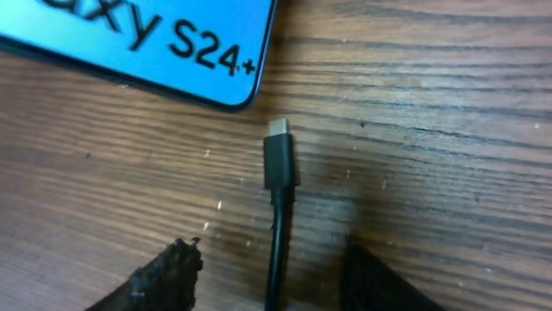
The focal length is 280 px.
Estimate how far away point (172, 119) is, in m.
0.129
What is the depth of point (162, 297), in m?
0.064
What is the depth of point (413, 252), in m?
0.094
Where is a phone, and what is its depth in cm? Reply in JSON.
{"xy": [130, 35], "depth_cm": 6.0}
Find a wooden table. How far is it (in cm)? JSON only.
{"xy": [448, 104], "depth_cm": 9.5}
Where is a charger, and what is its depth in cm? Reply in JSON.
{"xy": [276, 219], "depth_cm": 10.7}
